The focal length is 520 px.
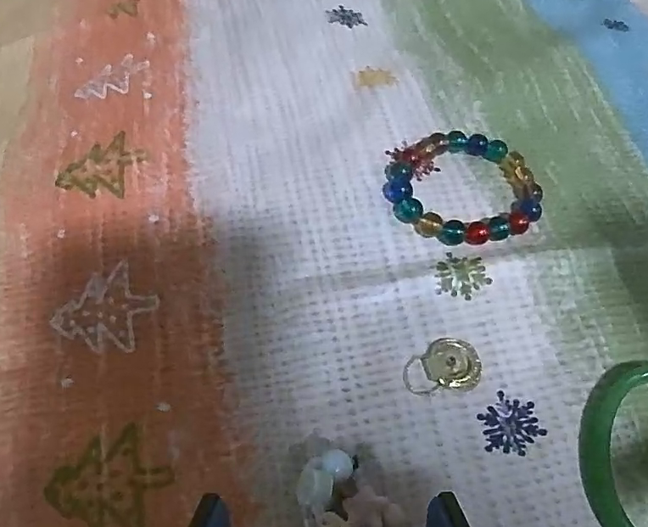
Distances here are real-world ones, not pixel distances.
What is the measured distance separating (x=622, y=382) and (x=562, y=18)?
260 mm

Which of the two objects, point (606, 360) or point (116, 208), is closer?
point (606, 360)

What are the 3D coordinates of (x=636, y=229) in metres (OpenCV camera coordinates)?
(0.140, -0.022, 0.207)

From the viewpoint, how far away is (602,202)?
0.214 meters

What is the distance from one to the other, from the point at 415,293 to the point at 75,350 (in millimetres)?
123

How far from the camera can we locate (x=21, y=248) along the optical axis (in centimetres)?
19.4

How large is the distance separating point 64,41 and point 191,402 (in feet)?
0.827

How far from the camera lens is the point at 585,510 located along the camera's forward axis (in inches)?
5.56

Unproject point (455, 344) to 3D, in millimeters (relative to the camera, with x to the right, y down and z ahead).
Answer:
(45, 27, 174)

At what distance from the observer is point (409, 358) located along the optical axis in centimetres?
17.0

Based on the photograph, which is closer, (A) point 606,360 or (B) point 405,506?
(B) point 405,506

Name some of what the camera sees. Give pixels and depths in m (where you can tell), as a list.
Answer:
- small pale shell-like cluster ornament (344, 525): 0.135 m
- multicoloured glass-bead bracelet (463, 186)
- small gold pendant (446, 368): 0.169 m

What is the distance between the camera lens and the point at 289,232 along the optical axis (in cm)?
19.7

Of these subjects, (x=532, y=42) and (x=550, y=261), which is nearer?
(x=550, y=261)

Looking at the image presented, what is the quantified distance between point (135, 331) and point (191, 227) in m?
0.046

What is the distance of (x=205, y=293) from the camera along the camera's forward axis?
0.600 feet

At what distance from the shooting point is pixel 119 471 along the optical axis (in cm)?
14.5

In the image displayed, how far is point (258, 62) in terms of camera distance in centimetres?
25.4
